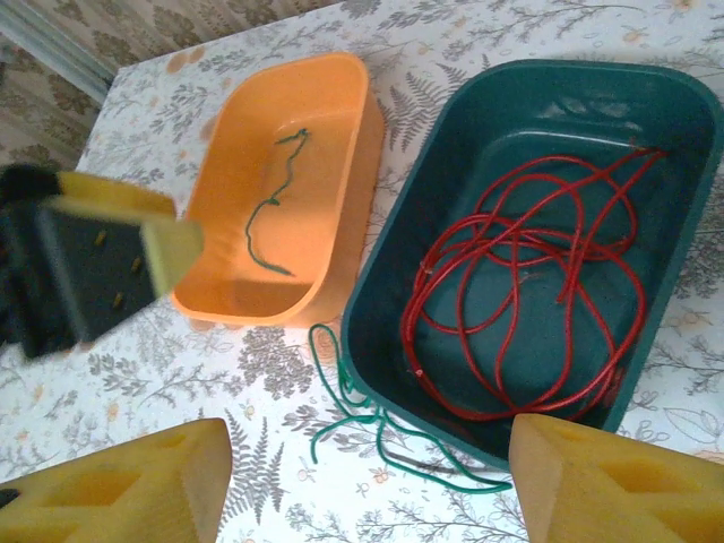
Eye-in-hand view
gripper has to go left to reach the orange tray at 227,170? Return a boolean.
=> true
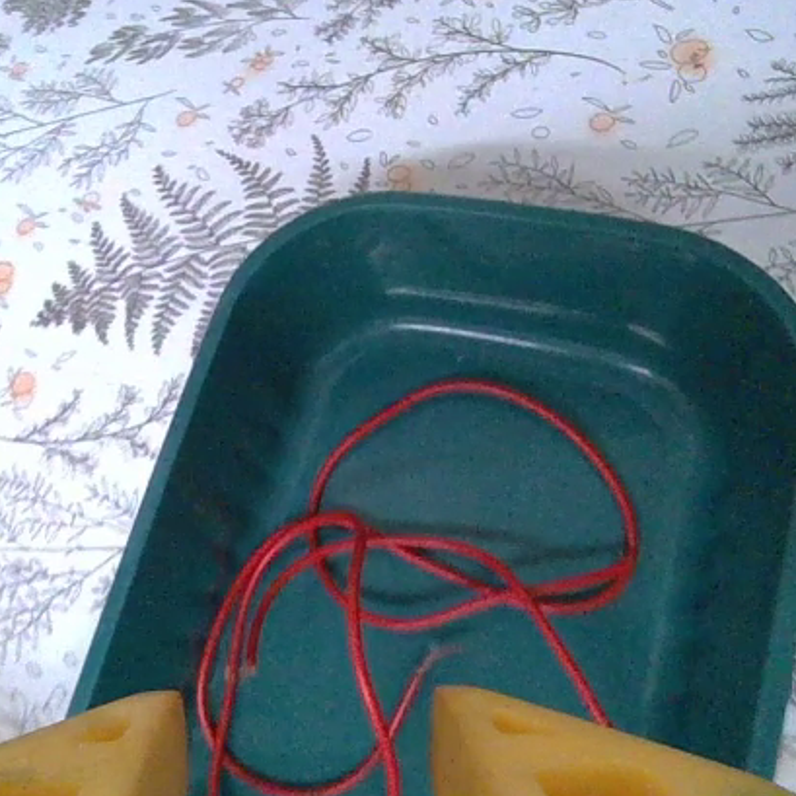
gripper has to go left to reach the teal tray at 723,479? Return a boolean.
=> false
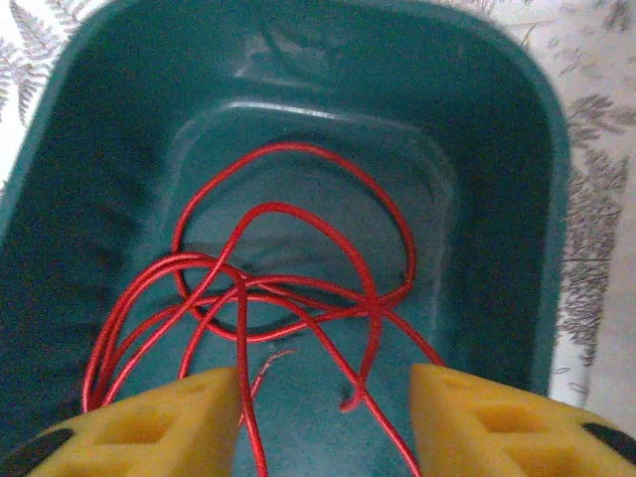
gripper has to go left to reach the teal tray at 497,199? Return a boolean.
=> false
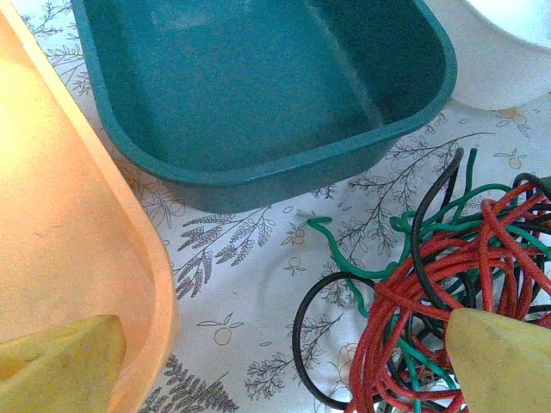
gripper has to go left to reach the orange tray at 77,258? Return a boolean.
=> true
